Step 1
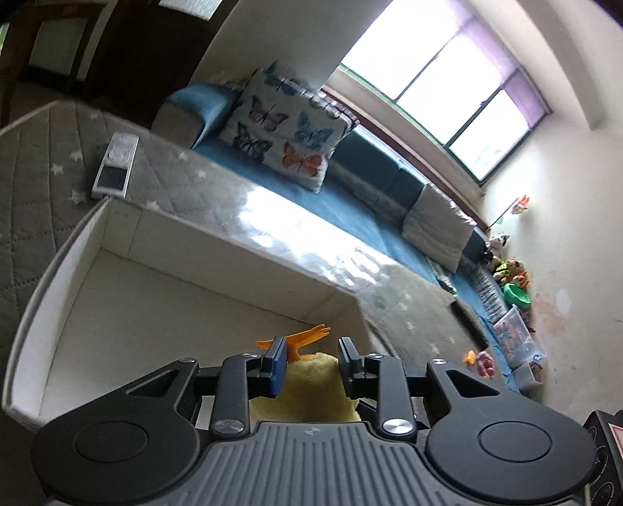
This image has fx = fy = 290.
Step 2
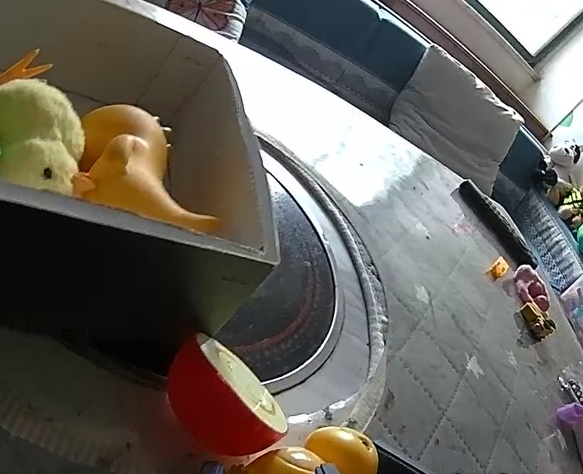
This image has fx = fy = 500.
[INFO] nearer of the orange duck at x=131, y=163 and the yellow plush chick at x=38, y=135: the yellow plush chick
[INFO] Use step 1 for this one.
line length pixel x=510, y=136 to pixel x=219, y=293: 3.35 meters
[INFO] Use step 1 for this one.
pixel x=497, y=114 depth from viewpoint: 2.18 meters
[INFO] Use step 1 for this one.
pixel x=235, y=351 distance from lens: 0.26 meters
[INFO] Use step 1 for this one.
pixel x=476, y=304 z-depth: 1.92 meters
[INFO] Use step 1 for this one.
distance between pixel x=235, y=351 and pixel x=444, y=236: 2.03 meters
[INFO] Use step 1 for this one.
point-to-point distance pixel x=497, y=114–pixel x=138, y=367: 3.29 meters
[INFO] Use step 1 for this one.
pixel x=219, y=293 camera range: 0.29 meters
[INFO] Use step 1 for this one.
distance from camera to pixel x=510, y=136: 2.32 meters
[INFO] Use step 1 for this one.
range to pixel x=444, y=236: 1.97 meters
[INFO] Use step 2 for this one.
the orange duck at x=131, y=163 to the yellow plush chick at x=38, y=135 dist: 0.04 meters
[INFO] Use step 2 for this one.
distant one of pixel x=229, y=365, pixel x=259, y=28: pixel x=259, y=28
